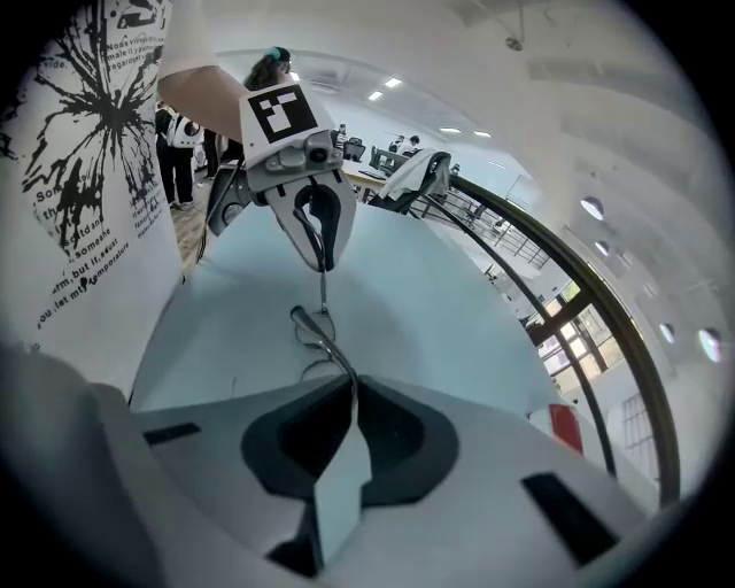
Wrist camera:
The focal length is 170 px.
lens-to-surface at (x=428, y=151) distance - 823 millimetres
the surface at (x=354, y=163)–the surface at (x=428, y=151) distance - 1104 millimetres
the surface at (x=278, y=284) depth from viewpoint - 270 millimetres
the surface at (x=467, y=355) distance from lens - 284 millimetres
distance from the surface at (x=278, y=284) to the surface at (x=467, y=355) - 362 millimetres
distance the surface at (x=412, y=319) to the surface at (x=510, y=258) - 5398 millimetres
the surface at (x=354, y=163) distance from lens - 1643 millimetres
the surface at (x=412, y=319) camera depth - 307 millimetres
